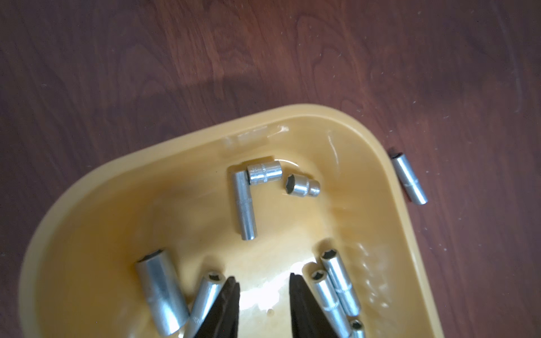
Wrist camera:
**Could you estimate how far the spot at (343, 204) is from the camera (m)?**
0.143 meters.

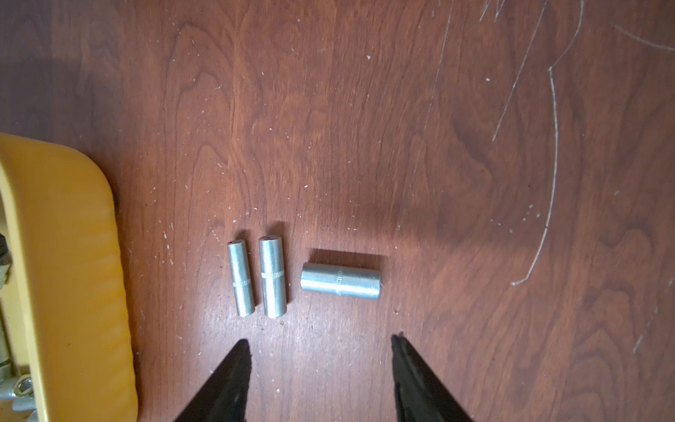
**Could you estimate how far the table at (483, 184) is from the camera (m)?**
0.149 meters.

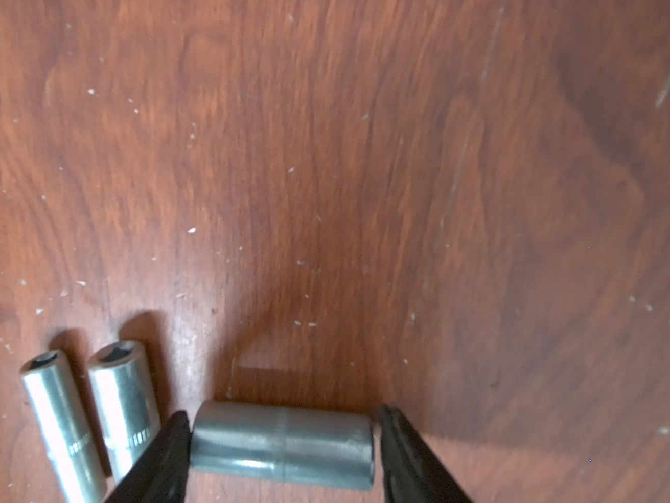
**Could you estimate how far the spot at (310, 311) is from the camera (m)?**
0.094 meters.

